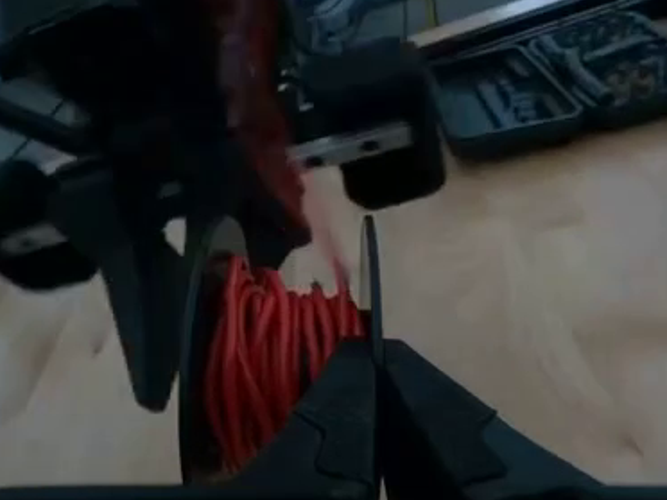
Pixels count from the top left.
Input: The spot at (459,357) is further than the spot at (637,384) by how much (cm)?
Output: Relative to the spot at (637,384), the spot at (459,357) is further back by 3.8 cm.
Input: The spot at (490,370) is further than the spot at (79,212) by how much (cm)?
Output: Relative to the spot at (79,212), the spot at (490,370) is further back by 6.4 cm.
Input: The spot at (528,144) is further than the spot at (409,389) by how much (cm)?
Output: Relative to the spot at (409,389), the spot at (528,144) is further back by 31.1 cm.
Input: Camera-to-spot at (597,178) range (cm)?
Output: Measured from the camera, the spot at (597,178) is 35.1 cm away.
